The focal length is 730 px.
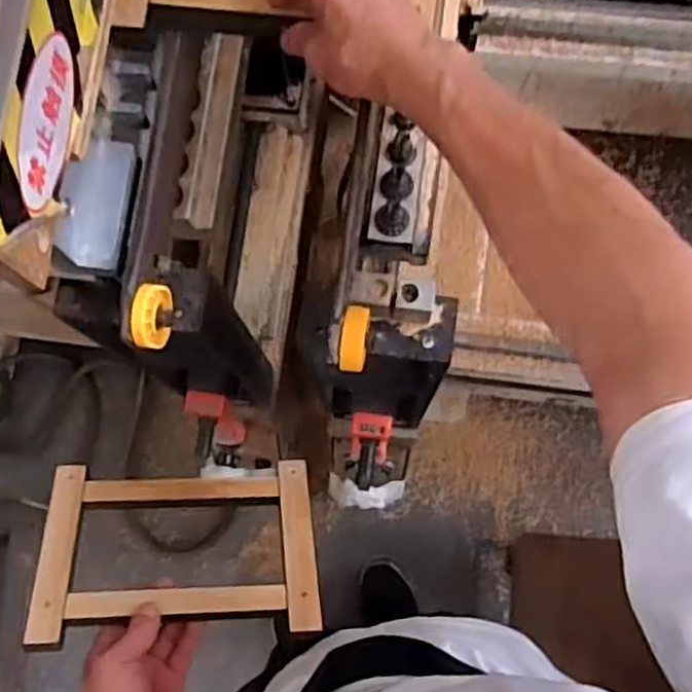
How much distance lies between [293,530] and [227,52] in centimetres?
47.5

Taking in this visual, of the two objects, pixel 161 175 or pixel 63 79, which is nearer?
pixel 63 79

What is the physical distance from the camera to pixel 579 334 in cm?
38.9

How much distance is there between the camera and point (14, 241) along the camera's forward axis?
40.6 centimetres

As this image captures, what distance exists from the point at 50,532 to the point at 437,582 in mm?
1010

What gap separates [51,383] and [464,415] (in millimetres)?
891

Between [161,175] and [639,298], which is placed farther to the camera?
[161,175]

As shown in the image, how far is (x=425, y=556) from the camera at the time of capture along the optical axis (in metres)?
1.482

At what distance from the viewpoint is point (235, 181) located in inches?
40.80

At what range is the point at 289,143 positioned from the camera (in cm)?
109.7

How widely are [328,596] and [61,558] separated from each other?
3.091 feet

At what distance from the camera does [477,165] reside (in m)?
0.443

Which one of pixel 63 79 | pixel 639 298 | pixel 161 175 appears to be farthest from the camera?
pixel 161 175

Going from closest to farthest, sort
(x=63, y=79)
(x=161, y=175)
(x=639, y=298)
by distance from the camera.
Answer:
(x=639, y=298)
(x=63, y=79)
(x=161, y=175)

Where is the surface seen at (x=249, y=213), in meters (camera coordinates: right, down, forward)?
(-0.140, -0.183, 1.058)

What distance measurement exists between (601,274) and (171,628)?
452 millimetres

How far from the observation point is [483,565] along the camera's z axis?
1470 millimetres

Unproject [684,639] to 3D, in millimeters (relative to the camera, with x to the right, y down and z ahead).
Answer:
(122, 107, 262)

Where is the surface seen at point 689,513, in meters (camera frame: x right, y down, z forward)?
(0.131, 0.066, 0.282)

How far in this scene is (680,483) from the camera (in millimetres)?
293

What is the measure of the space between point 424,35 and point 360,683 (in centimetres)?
43.5

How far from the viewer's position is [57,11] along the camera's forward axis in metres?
0.439
